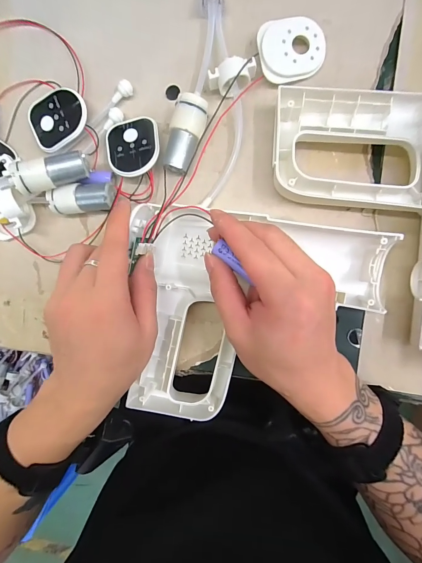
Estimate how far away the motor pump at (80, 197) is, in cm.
27.7
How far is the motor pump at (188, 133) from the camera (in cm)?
26.3
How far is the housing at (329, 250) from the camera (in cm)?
25.2
